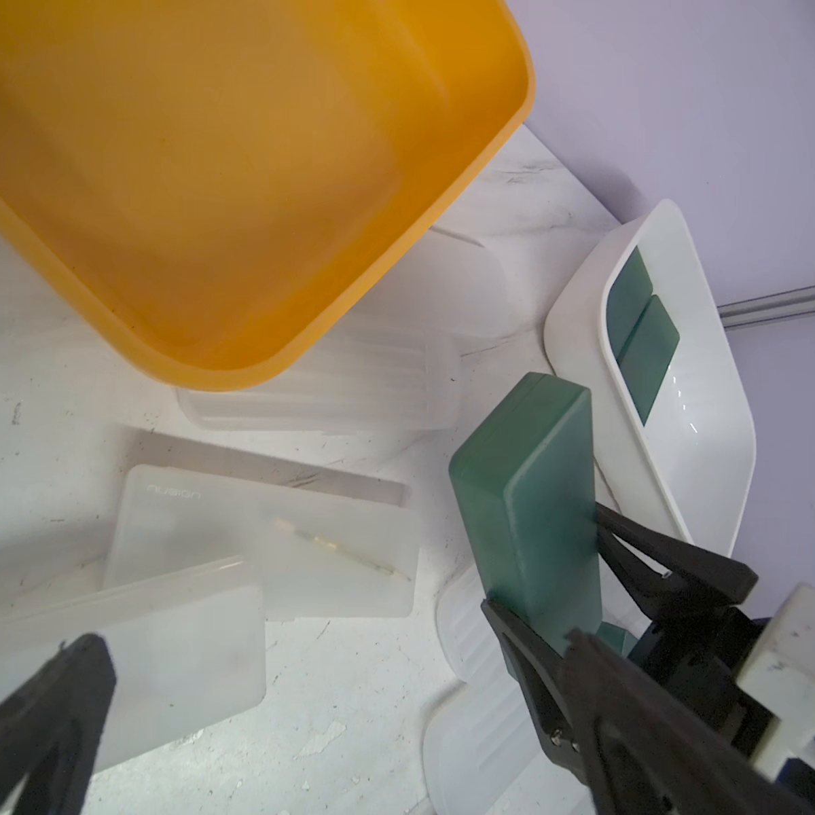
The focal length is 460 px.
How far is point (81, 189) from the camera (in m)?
0.241
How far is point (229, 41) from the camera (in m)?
0.297
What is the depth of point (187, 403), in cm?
26.5
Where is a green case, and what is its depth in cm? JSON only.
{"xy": [521, 468], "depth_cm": 19.0}
